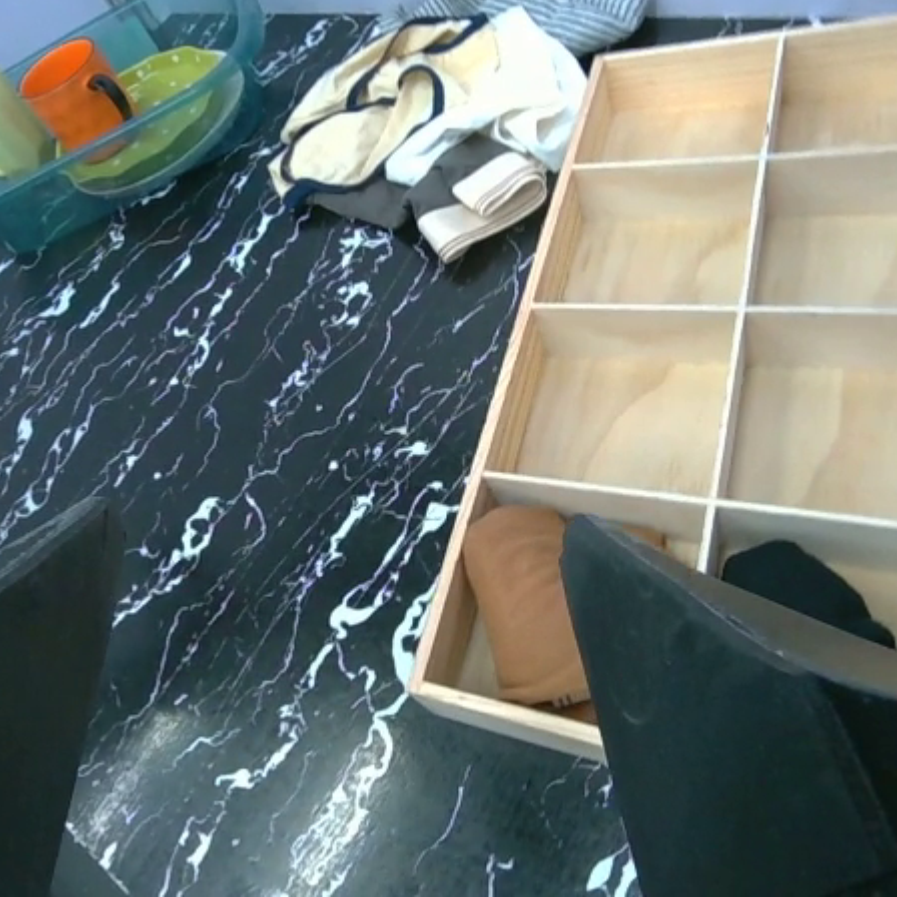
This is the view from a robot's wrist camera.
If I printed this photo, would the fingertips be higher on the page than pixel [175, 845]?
Yes.
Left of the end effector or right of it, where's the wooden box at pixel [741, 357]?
Right.
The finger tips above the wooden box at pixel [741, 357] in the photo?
No.
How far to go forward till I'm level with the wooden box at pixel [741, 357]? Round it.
0.20 m.
